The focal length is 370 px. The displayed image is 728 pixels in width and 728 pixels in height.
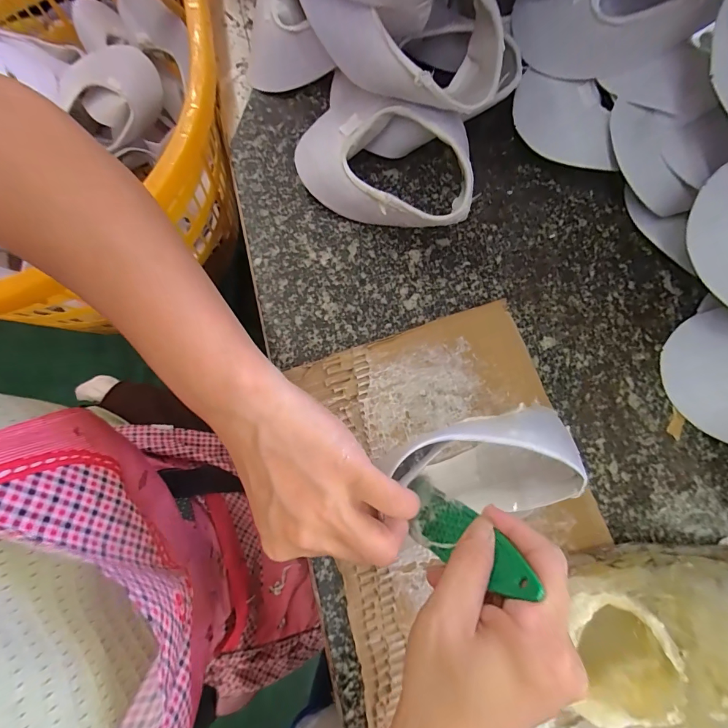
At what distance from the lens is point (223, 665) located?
337 millimetres

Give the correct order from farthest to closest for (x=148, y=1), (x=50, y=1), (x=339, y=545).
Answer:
(x=50, y=1) → (x=148, y=1) → (x=339, y=545)

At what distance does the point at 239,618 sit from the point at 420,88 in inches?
18.34

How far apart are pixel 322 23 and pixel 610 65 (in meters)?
0.237

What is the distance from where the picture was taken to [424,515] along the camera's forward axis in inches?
9.30

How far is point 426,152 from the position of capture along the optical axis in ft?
1.144

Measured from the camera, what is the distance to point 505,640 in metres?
0.141

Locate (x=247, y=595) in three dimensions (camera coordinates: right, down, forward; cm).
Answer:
(-10.8, 21.5, 34.1)

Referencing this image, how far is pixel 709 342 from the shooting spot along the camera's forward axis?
0.303 meters

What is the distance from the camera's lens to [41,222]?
168mm

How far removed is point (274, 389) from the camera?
17.9 centimetres

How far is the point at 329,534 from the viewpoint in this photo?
0.170 meters

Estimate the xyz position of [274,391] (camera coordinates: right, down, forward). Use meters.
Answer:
(-0.043, 0.013, 0.179)

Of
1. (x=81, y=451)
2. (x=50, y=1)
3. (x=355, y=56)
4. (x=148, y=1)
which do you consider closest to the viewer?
(x=81, y=451)

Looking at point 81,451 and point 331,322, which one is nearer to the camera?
point 81,451

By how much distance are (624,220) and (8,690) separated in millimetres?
509

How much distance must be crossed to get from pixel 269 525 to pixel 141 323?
113 millimetres

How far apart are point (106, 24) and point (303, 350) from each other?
675 mm

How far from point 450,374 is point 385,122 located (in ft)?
0.723

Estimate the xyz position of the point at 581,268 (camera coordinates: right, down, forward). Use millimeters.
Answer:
(197, -87, 332)

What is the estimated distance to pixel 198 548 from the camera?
0.314 meters

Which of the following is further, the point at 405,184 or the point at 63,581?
the point at 405,184
